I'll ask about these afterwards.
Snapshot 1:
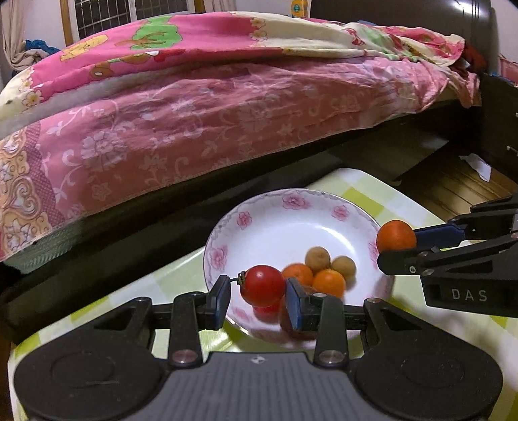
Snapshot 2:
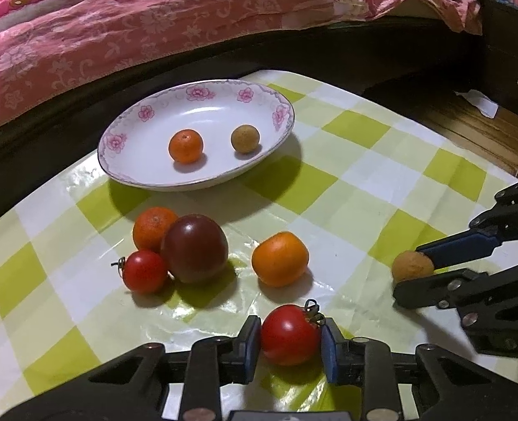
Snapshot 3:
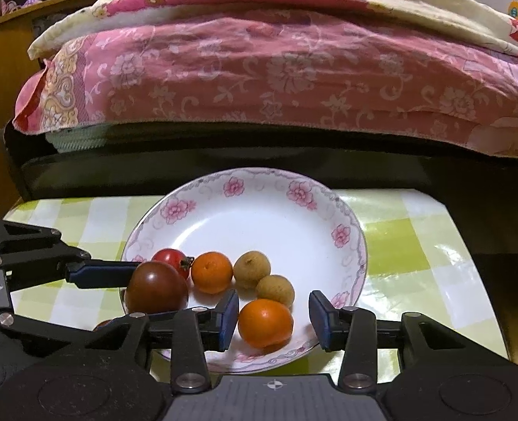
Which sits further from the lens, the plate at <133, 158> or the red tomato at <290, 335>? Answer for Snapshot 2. the plate
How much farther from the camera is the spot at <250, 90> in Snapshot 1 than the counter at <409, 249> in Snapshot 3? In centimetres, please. 3.9 cm
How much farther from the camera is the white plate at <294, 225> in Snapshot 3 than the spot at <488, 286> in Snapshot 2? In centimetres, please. 13.8 cm
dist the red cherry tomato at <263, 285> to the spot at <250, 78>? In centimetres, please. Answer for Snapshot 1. 23.3 cm
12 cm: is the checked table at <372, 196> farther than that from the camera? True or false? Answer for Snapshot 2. true
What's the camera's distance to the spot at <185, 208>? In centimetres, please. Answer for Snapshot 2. 24.0 cm
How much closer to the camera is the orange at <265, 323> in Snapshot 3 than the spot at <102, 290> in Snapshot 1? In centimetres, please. 8.1 cm
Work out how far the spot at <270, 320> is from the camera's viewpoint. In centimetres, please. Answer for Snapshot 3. 14.9 cm
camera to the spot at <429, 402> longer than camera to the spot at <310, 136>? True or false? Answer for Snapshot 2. false
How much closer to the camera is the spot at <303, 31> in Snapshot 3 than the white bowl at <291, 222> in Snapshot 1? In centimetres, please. 6.3 cm
